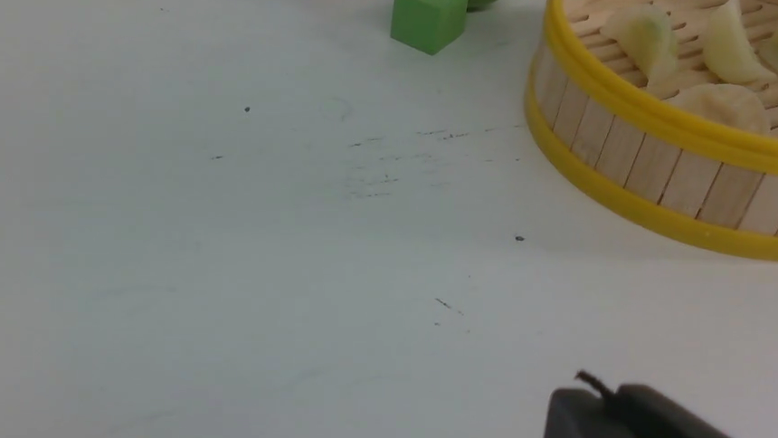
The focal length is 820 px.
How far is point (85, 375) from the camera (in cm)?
34.9
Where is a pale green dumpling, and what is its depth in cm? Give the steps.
Position in the image: (636, 27)
Edges: (620, 9), (676, 68)
Span in pixels = sqrt((676 - 620)^2 + (68 - 9)^2) = 81 px
Real span ≈ 4.8 cm
Distance from the camera = focal length * real span / span in pixels = 820 * 4.8 / 81 = 48.6 cm
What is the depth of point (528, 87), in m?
0.477
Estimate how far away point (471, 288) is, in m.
0.385
